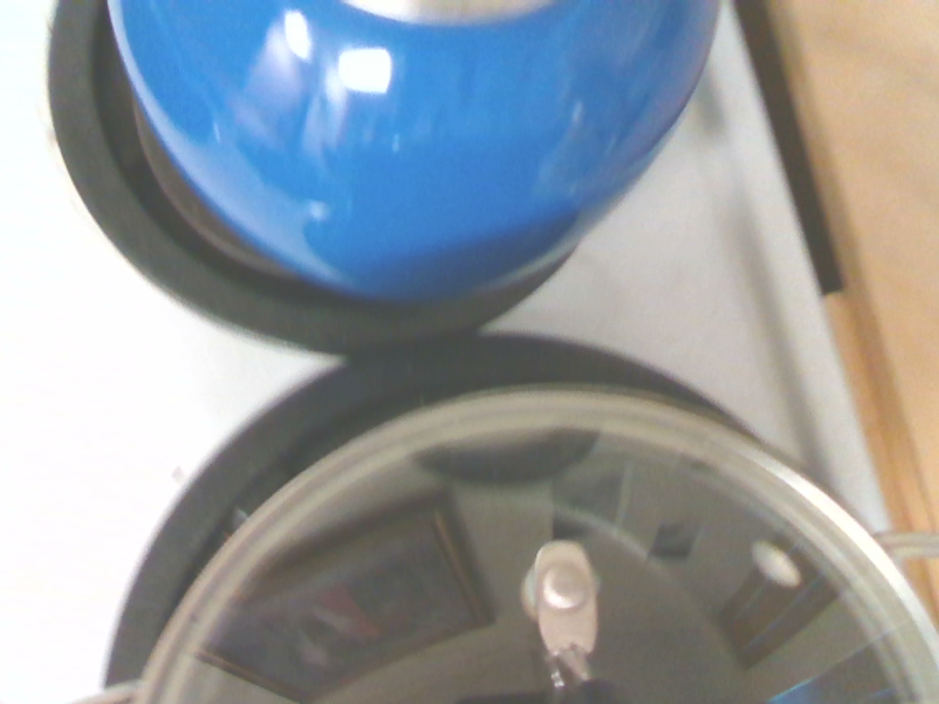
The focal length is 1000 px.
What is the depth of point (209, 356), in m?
0.317
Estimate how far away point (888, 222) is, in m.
0.341
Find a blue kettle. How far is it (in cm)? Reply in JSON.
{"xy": [406, 149], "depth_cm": 22.3}
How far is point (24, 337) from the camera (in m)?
0.312
